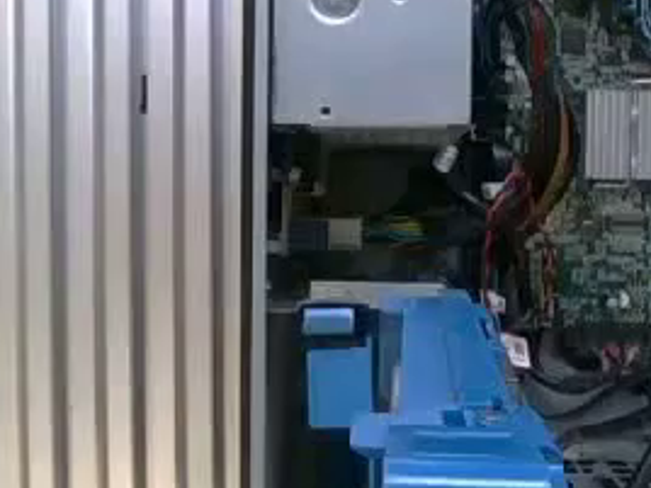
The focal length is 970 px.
Need the farther of pixel column 263, row 115 and pixel column 596, row 406 from the camera.

Pixel column 596, row 406.

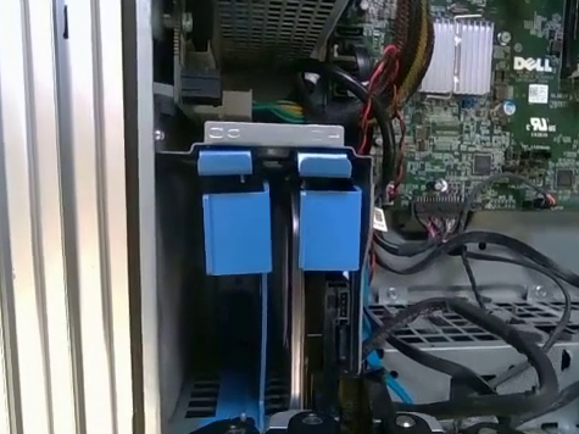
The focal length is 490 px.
Need the farther of pixel column 406, row 281 and pixel column 389, row 152 from the camera.

Pixel column 406, row 281.

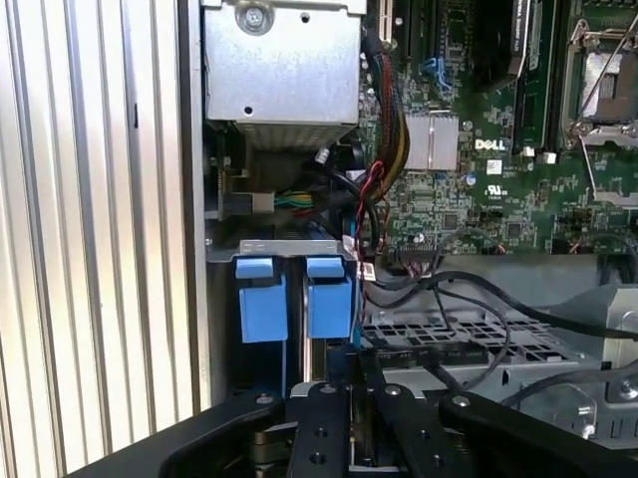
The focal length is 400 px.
Need the farther of pixel column 460, row 403 and pixel column 373, row 304 from the camera.

Pixel column 373, row 304.

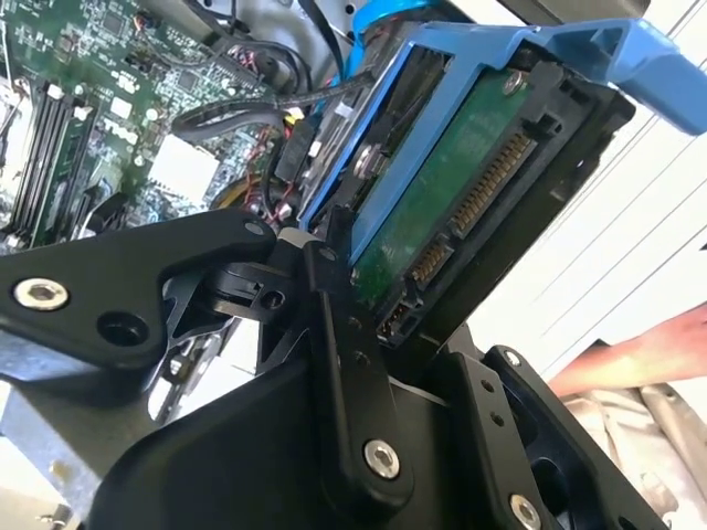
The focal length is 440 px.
Need the farther of pixel column 647, row 60 and pixel column 407, row 379 from the camera.

Pixel column 407, row 379.

